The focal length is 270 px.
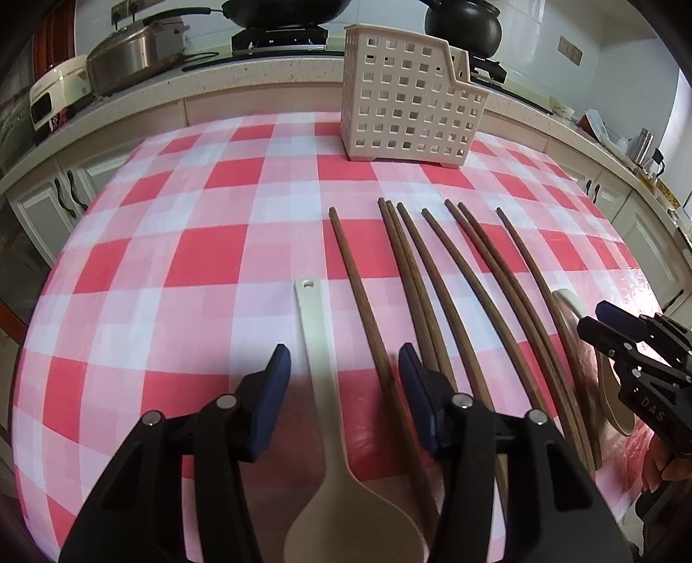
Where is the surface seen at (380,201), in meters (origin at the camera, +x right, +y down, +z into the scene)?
(0.030, -0.070, 0.214)

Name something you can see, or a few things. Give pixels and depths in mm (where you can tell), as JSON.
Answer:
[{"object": "kitchen counter", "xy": [259, 73], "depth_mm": 282}, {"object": "cream perforated utensil basket", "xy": [411, 95], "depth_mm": 202}, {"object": "steel lidded pan", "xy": [133, 56]}, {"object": "white appliance", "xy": [56, 95]}, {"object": "cream rice spoon", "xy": [321, 368], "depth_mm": 131}, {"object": "red checked tablecloth", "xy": [173, 260], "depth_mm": 164}]

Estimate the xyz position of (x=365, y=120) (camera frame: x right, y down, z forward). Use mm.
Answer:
(19, -158, 222)

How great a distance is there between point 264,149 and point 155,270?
0.188 metres

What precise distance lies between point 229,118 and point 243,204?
0.268m

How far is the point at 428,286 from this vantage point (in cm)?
16.7

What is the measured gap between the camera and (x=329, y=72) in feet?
0.974

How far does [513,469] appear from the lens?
0.056 metres

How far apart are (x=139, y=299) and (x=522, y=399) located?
254 mm

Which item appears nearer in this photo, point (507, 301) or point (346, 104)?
point (507, 301)

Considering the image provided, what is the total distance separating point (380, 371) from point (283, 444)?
0.061m

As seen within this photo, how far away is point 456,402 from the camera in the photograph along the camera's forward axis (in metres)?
0.075

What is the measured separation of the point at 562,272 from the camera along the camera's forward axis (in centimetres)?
19.3

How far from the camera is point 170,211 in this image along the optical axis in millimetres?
197

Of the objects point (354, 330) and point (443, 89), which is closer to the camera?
point (354, 330)

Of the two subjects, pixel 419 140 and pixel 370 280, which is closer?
pixel 370 280

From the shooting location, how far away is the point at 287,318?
0.481 ft

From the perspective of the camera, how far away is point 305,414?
0.116 m
